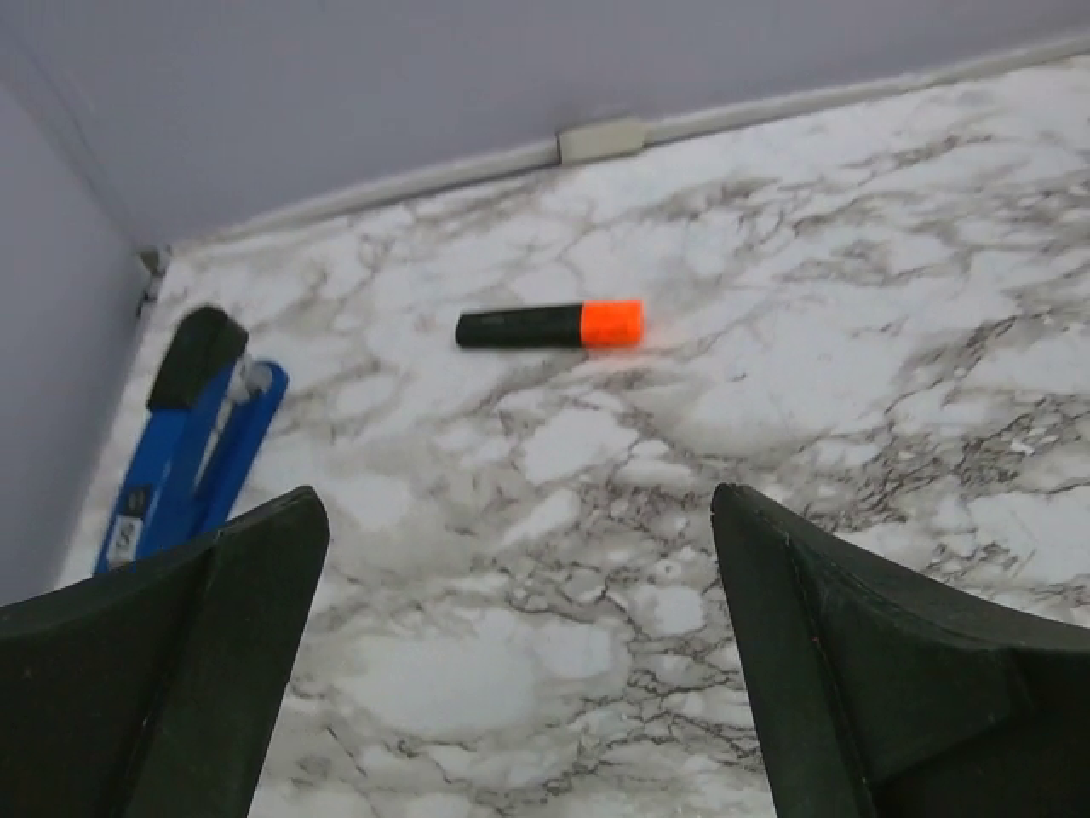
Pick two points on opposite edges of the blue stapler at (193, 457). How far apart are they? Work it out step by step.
Actual span ≈ 5.2 cm
Edges: (143, 435), (242, 480)
Apparent span = √((242 - 143)² + (480 - 435)²) = 109 px
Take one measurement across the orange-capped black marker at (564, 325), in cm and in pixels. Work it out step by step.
Actual span ≈ 10.4 cm
Edges: (457, 330), (640, 322)
Apparent span = √((640 - 457)² + (330 - 322)²) = 183 px
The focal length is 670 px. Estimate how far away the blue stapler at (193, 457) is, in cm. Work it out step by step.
Distance = focal length · actual span / apparent span = 670 · 5.2 / 109 = 32.0 cm
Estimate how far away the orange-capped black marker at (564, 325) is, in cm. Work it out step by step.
Distance = focal length · actual span / apparent span = 670 · 10.4 / 183 = 38.1 cm
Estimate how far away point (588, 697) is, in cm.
25.7
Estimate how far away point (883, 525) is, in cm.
28.1
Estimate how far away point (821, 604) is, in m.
0.094
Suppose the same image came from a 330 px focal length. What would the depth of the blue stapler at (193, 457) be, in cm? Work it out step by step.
Distance = focal length · actual span / apparent span = 330 · 5.2 / 109 = 15.7 cm
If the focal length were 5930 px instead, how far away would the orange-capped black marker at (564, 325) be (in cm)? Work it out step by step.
Distance = focal length · actual span / apparent span = 5930 · 10.4 / 183 = 337.0 cm
